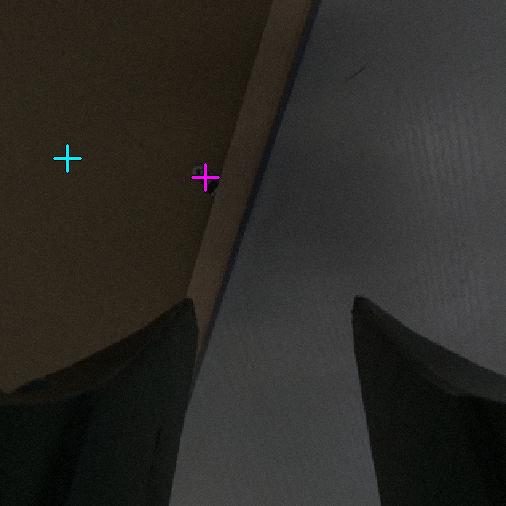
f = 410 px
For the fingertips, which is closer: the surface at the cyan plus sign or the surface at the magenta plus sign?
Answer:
The surface at the magenta plus sign.
